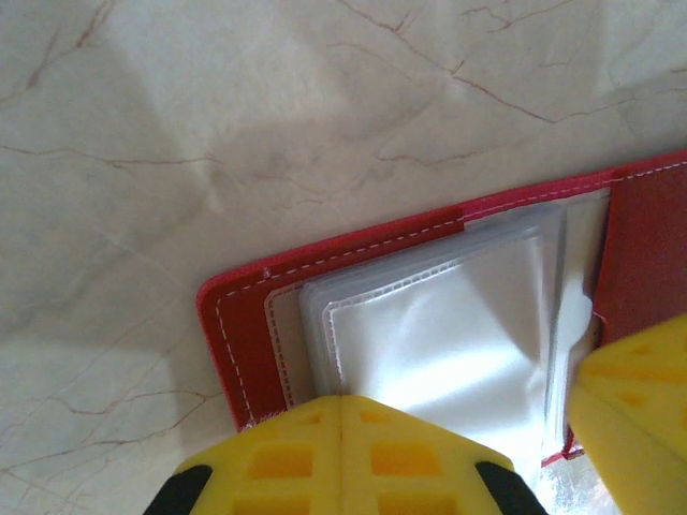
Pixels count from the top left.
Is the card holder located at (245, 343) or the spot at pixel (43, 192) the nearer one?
The spot at pixel (43, 192).
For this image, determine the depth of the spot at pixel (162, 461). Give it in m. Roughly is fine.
Approximately 0.09 m.
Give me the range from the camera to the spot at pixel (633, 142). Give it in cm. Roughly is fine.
Approximately 11 cm.
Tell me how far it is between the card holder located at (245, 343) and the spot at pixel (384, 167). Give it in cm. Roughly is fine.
Approximately 4 cm.
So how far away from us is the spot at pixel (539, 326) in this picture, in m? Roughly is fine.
Approximately 0.11 m.
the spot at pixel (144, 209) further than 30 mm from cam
Yes.
